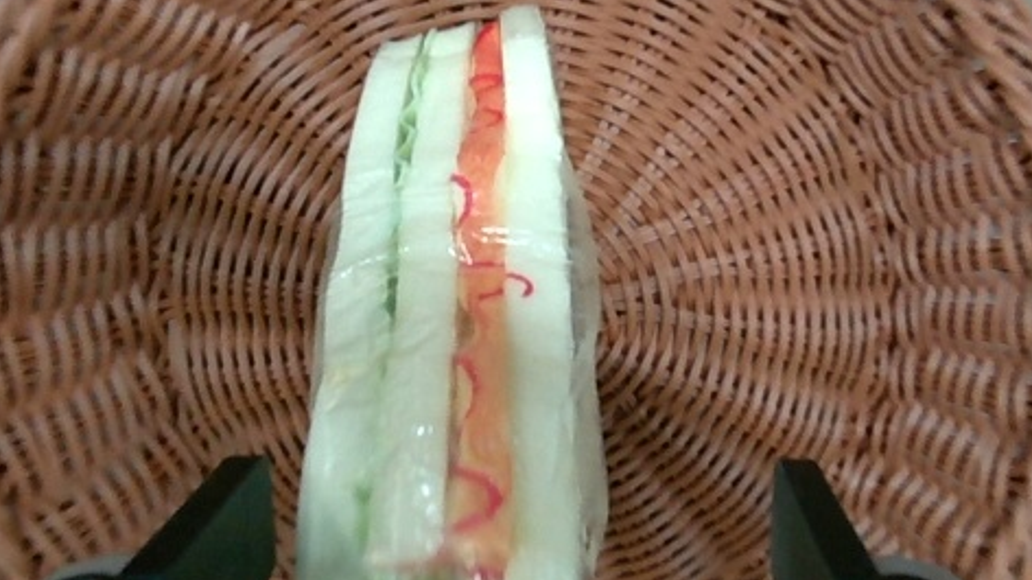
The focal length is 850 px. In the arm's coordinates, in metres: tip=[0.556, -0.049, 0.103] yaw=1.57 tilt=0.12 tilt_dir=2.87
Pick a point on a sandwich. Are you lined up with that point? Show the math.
Sandwich: at (460, 346)
Going straight down, the gripper lands at: (529, 473)
Error right in the image ≈ -0.011 m
Error up in the image ≈ 0.027 m
Image right, in the arm's axes = (cos(yaw), sin(yaw)) = (cos(1.57), sin(1.57)) = (0.001, 1.000)
Image up, in the arm's axes = (-sin(yaw), cos(yaw)) = (-1.000, 0.001)
Move = error right * image right + error up * image up = -0.011 * (0.001, 1.000) + 0.027 * (-1.000, 0.001) = (-0.027, -0.011) m
Target = tip + move = (0.556, -0.049) + (-0.027, -0.011) = (0.529, -0.060) m
Distance to move = sqrt((-0.027)^2 + (-0.011)^2) = 0.029 m
Lined up (within 0.02 m)? 0.029 >= 0.02, so no
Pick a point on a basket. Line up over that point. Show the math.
Basket: at (871, 103)
Going straight down, the gripper lands at: (529, 473)
Error right in the image ≈ 0.097 m
Error up in the image ≈ 0.074 m
Image right, in the arm's axes = (cos(yaw), sin(yaw)) = (cos(1.57), sin(1.57)) = (0.001, 1.000)
Image up, in the arm's axes = (-sin(yaw), cos(yaw)) = (-1.000, 0.001)
Move = error right * image right + error up * image up = 0.097 * (0.001, 1.000) + 0.074 * (-1.000, 0.001) = (-0.074, 0.097) m
Target = tip + move = (0.556, -0.049) + (-0.074, 0.097) = (0.482, 0.048) m
Distance to move = sqrt((-0.074)^2 + 0.097^2) = 0.122 m
Lined up before moving (within 0.02 m)? 0.122 >= 0.02, so no
